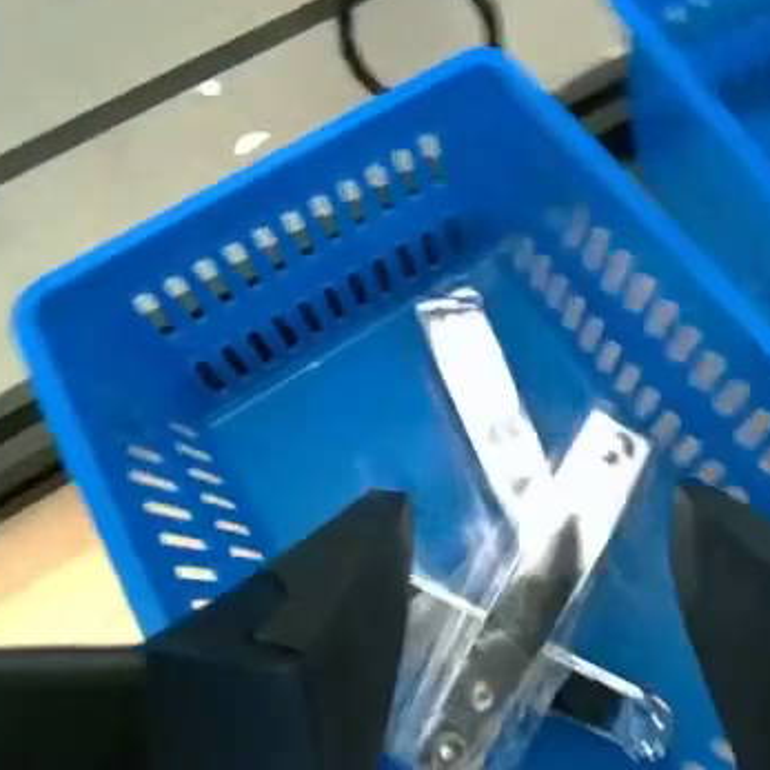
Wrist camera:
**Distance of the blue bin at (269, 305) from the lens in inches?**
6.5 inches

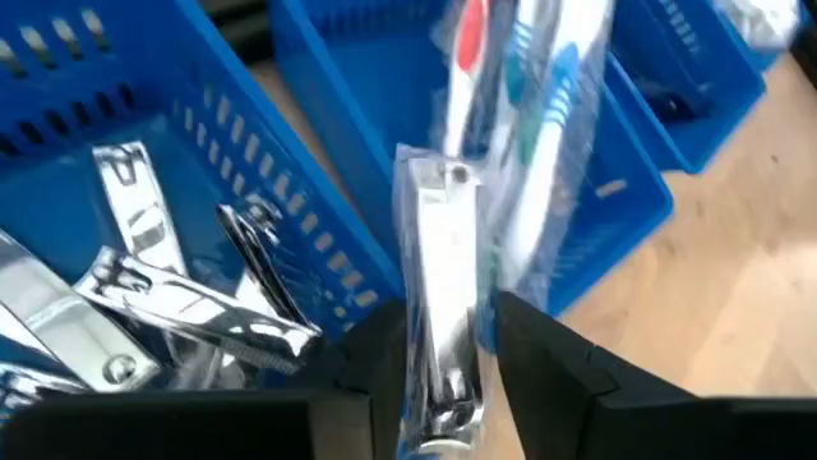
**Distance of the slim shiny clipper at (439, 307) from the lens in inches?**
4.2 inches

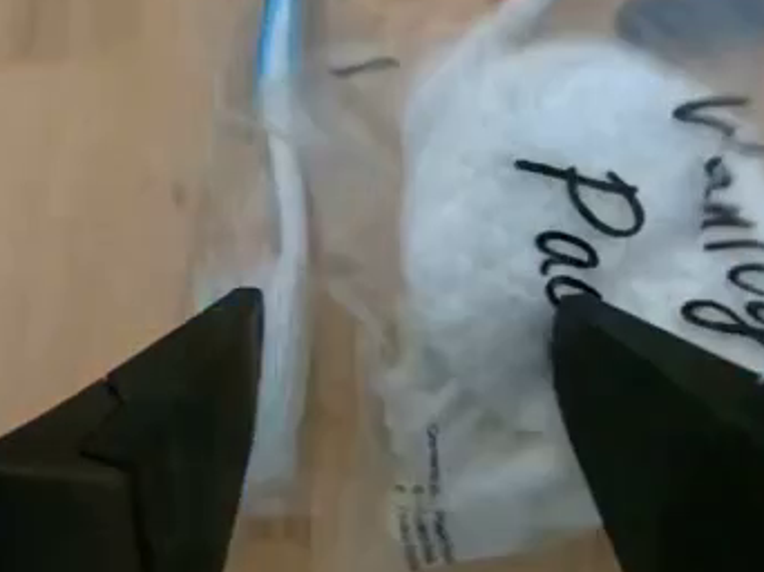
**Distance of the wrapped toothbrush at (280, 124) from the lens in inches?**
6.0 inches

